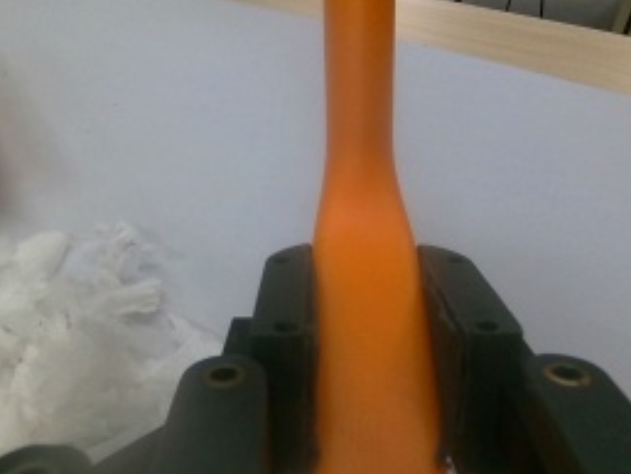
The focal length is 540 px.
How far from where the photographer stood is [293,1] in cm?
42.5

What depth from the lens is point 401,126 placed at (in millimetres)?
279

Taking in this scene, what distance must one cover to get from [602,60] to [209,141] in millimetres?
255

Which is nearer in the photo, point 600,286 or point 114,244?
point 600,286

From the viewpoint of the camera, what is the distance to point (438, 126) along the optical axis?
10.91 inches

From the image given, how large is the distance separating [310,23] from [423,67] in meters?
0.091

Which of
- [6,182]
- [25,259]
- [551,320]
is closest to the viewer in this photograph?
[551,320]

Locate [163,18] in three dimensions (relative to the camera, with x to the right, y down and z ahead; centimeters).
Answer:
(-10.7, -15.4, 38.1)

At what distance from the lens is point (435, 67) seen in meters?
0.314

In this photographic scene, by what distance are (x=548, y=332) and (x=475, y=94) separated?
0.150 metres

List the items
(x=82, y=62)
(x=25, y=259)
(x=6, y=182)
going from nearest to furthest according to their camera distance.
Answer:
(x=25, y=259) → (x=6, y=182) → (x=82, y=62)

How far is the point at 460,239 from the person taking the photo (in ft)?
0.741

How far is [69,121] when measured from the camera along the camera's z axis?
30.6 cm

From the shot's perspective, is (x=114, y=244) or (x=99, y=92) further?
(x=99, y=92)

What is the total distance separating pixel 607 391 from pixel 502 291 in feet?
0.485

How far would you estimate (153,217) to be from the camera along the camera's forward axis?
24.9 centimetres

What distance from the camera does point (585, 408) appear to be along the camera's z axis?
61mm

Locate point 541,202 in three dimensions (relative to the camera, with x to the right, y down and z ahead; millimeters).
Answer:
(101, -15, 237)

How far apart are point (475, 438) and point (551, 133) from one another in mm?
228

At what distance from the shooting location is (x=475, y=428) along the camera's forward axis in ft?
0.246

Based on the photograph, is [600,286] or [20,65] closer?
[600,286]

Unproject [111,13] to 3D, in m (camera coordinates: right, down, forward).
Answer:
(-0.147, -0.162, 0.391)
